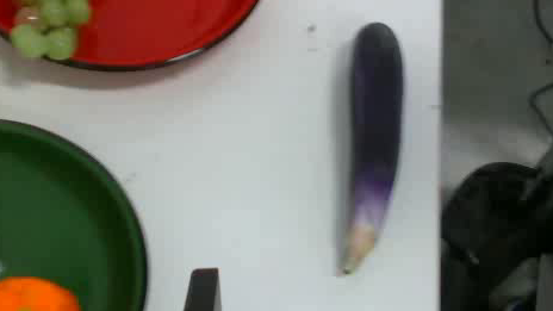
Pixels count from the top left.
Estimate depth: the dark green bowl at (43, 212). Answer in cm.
48.4 centimetres
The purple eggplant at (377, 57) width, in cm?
3.2 centimetres
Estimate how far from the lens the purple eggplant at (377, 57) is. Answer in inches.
20.8 inches
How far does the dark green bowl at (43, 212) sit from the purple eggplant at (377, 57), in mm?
260 millimetres
